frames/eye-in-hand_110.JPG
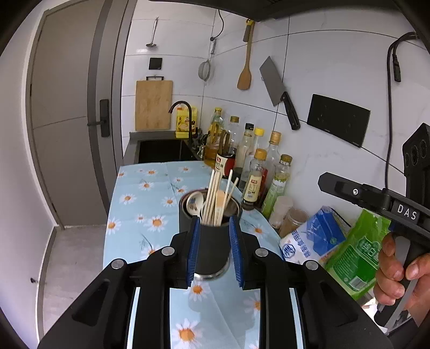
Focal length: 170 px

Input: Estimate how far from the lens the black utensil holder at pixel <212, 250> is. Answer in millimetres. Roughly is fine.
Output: 261mm
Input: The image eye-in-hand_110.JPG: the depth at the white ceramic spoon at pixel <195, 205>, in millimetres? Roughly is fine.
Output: 316mm
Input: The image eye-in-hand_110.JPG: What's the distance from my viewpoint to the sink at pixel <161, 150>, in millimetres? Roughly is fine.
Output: 1124mm
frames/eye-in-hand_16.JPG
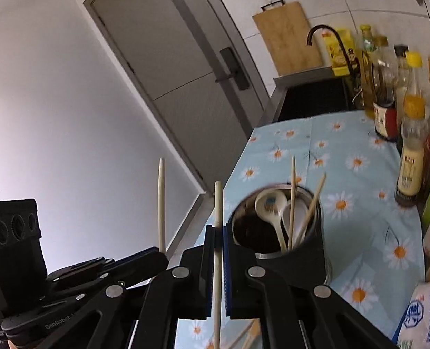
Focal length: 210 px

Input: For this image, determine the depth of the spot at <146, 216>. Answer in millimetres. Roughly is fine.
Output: 1569mm
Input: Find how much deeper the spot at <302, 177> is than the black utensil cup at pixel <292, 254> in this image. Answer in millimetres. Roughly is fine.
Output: 289mm
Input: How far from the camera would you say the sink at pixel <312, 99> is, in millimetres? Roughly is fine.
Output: 795mm
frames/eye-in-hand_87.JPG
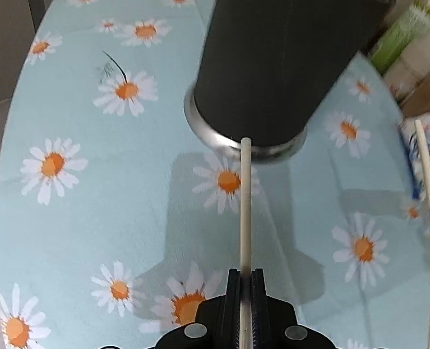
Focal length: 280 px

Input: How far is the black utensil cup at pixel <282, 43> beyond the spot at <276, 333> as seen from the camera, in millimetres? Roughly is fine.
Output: 67mm
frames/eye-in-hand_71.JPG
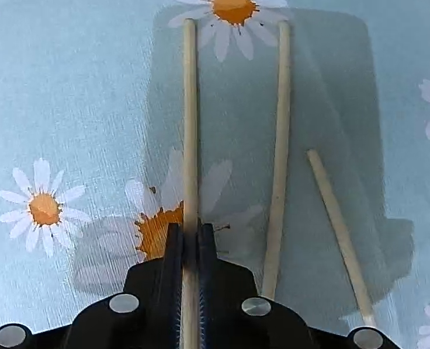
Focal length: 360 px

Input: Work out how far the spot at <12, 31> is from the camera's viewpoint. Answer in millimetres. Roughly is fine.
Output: 139mm
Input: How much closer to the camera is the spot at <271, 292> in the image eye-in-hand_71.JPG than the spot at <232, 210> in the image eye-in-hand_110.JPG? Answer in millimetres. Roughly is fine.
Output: 174mm
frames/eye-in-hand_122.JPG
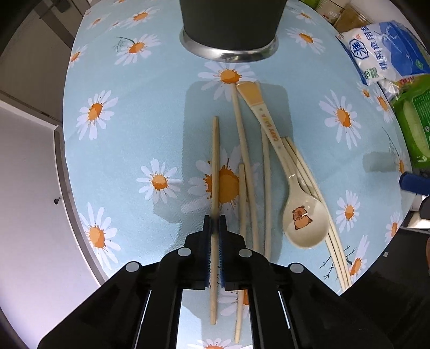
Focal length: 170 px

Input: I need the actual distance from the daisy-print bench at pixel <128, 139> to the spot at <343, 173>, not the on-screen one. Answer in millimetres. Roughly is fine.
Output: 210mm
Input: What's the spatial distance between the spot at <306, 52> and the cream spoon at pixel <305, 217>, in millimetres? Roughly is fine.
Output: 202mm
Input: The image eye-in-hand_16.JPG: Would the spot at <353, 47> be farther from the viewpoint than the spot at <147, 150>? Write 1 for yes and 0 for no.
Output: 0
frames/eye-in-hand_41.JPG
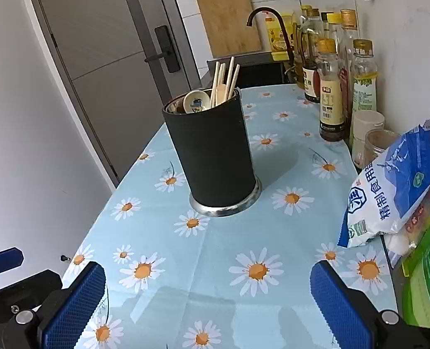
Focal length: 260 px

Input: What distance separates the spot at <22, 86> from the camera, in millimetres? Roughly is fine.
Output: 1172mm
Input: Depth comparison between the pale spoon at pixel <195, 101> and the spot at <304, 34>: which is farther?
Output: The spot at <304, 34>
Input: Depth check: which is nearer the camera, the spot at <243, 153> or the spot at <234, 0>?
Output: The spot at <243, 153>
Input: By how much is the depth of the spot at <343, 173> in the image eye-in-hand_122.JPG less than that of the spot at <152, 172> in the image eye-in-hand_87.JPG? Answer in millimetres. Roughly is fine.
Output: 85mm
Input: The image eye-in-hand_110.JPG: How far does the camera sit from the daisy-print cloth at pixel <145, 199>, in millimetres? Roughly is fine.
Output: 515mm
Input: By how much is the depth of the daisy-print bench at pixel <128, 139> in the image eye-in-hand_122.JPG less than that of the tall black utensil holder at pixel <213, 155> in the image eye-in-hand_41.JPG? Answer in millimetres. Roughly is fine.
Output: 196mm
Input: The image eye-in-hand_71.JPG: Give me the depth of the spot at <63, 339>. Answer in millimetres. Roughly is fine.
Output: 74mm
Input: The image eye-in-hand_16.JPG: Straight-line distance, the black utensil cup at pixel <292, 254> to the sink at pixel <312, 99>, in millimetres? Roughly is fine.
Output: 810mm
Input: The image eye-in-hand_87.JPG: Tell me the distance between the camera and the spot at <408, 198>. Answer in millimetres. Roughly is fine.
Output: 253mm
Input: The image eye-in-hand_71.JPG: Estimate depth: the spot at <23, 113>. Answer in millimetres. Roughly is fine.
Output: 133mm
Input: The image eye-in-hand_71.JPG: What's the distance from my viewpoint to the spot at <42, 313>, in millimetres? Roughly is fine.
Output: 122mm
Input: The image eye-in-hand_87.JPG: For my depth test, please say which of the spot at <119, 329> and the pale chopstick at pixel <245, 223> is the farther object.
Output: The spot at <119, 329>
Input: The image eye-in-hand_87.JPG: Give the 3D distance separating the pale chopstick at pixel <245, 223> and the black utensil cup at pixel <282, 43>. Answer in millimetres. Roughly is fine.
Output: 101mm
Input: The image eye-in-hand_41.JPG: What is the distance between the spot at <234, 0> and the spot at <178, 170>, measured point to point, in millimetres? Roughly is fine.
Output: 1003mm
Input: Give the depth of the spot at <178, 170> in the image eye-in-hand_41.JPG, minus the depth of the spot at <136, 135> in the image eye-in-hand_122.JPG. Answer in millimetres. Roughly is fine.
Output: 378mm
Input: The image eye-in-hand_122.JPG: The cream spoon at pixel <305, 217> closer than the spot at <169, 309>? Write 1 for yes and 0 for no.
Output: 0
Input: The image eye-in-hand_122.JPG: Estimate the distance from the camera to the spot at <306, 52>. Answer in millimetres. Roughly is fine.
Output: 142mm
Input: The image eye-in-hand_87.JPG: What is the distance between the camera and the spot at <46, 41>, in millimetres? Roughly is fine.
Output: 276mm
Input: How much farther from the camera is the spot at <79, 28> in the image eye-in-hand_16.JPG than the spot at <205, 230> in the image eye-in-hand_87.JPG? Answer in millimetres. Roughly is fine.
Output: 875mm
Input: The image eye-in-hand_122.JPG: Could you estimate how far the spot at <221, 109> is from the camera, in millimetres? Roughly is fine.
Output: 135mm
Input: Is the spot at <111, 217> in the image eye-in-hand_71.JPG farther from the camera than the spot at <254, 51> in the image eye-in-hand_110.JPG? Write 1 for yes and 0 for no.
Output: 0
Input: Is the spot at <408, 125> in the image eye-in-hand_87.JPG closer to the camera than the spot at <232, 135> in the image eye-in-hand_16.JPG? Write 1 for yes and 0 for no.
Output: 1
